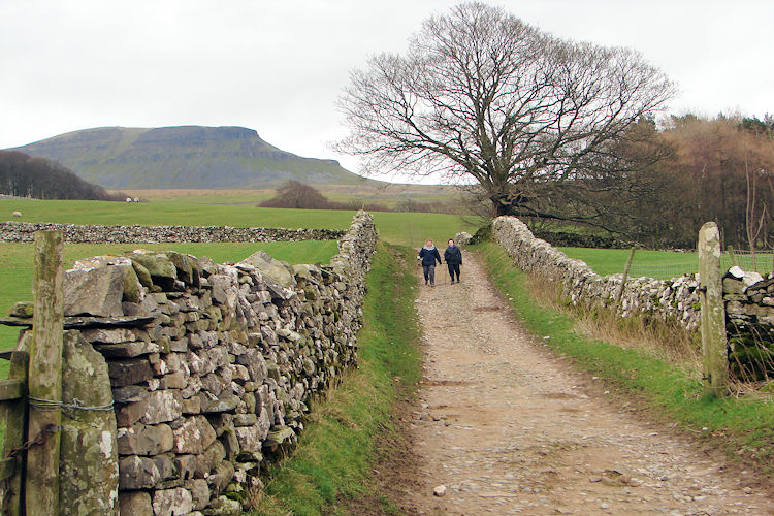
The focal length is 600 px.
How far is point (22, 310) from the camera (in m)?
3.941
